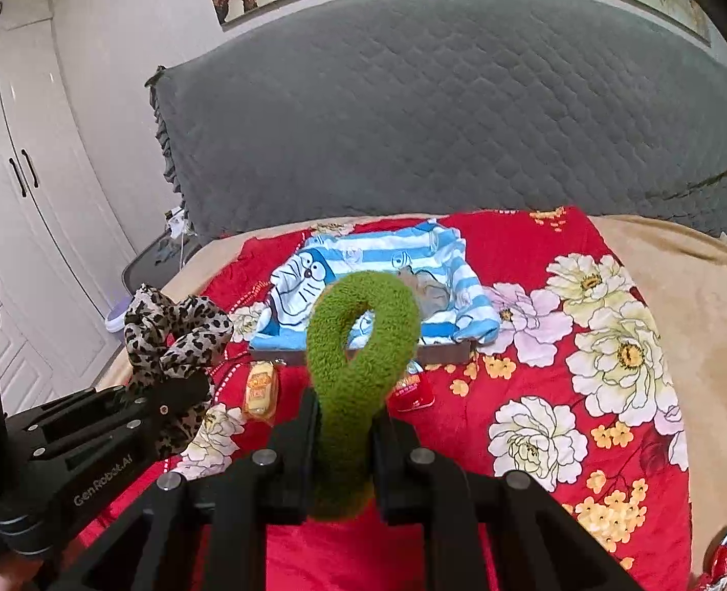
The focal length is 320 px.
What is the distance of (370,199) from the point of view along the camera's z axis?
2.483ft

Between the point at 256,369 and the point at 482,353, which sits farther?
the point at 256,369

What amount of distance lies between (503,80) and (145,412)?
0.794m

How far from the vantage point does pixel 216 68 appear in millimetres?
627

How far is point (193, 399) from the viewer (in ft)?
0.496

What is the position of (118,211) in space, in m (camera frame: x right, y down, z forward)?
(-1.297, -0.481, 1.260)

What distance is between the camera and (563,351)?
0.324 m

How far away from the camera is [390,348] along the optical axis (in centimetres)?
9.7

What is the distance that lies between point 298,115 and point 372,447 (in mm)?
784

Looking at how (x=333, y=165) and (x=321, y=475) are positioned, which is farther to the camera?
(x=333, y=165)

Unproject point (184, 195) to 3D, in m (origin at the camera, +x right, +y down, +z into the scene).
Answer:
(-0.566, -0.331, 0.856)

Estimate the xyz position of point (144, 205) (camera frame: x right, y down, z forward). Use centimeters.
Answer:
(-107.8, -46.8, 124.3)

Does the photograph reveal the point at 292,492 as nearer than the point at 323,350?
Yes

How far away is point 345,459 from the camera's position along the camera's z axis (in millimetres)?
87

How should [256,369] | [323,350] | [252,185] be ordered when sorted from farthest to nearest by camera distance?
[252,185]
[256,369]
[323,350]

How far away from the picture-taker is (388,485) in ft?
0.215

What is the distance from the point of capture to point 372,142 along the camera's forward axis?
2.229 ft

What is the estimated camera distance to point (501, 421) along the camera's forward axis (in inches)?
11.19

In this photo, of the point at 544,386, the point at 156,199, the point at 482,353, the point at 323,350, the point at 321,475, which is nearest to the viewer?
the point at 321,475

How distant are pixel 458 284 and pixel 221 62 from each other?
0.830m

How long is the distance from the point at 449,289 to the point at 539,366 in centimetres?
17.5

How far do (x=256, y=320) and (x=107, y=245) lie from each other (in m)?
1.385

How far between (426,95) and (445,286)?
462 mm
